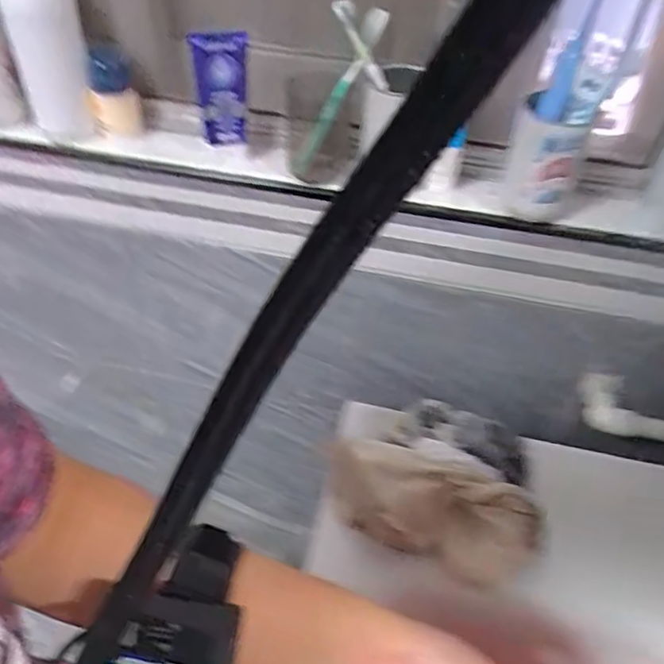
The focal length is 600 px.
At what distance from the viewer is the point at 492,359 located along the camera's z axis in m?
0.86

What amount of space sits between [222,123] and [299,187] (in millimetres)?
116

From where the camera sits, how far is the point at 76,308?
3.141 ft

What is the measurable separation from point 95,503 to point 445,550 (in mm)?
326

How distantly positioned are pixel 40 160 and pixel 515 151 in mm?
597

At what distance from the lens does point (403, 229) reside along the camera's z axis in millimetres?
730

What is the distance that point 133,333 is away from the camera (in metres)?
0.98

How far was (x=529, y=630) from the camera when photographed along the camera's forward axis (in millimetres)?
577

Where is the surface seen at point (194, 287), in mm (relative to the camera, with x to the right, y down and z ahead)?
(-199, -65, 874)

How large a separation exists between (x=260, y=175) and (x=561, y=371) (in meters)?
0.49

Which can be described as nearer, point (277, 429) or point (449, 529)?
point (449, 529)

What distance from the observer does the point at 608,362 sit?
0.81m

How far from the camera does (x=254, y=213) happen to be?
0.77 metres

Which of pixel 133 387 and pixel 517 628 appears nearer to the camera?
pixel 517 628

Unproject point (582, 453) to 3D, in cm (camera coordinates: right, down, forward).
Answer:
(28.3, 13.8, 67.9)

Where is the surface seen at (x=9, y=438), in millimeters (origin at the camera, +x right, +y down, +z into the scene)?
(-159, 53, 297)

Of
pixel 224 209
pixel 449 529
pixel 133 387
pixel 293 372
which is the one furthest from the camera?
pixel 133 387

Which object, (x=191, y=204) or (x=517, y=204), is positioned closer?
(x=517, y=204)

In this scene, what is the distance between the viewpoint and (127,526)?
0.38 m

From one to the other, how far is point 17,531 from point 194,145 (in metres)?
0.58

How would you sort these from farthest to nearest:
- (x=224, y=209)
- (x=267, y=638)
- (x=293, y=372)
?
(x=293, y=372) → (x=224, y=209) → (x=267, y=638)

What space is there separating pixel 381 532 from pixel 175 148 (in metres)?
0.54

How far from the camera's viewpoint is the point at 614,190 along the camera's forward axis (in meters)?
0.76
